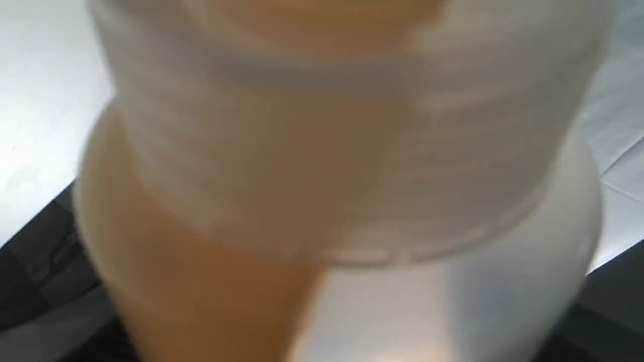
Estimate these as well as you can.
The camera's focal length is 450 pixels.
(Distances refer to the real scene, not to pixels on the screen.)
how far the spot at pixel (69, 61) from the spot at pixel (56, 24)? approximately 36 mm
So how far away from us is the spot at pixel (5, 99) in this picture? approximately 303 mm
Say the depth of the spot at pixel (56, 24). approximately 306 mm
